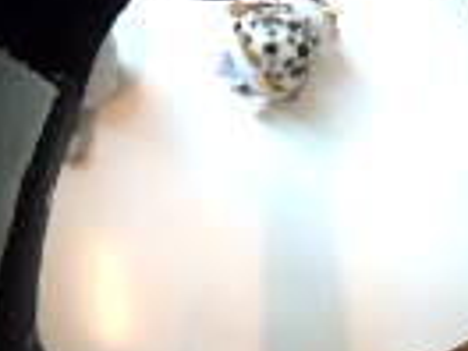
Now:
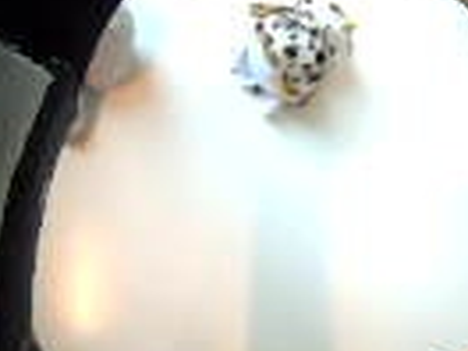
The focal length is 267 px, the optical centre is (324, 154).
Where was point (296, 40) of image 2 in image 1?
[274, 37]
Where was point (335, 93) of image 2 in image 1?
[326, 83]
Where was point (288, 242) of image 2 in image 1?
[290, 237]
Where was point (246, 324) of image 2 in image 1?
[256, 319]
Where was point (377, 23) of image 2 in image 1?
[364, 6]
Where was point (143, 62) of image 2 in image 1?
[129, 76]
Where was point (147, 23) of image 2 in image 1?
[127, 37]
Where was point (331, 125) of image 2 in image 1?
[326, 116]
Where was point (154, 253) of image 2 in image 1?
[161, 259]
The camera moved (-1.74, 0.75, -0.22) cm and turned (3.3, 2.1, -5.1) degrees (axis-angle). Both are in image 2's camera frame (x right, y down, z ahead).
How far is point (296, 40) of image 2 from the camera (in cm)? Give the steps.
Match in image 1: (274, 37)
Lens distortion: too large to triangulate
Depth by eye: about 23.5 cm
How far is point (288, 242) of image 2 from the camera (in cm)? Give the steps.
Match in image 1: (290, 237)
Lens distortion: small
Without the rotation = (290, 237) rotated by (-3.3, -2.1, 5.1) degrees = (271, 251)
Disparity in x = 271 - 288 = -17 px
Pixels from centre = 271 - 324 = -53 px
Depth = (focal length * move right - pixels from centre * move ahead) / disparity = (267 * (-1.74) - (-53) * (-0.22)) / (-17) = (-464.58 - 11.66) / (-17) = -476.24 / (-17) = 28.0 cm
